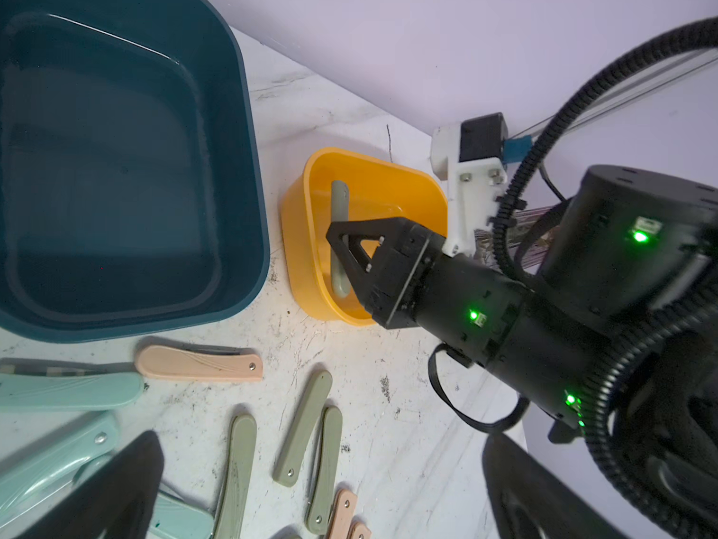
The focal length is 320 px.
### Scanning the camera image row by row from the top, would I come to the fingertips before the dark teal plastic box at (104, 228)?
No.

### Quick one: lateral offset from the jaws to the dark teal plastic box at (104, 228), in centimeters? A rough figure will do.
16 centimeters left.

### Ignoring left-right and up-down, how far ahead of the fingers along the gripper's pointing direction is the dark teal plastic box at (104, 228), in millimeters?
158 millimeters.

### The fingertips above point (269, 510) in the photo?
Yes.

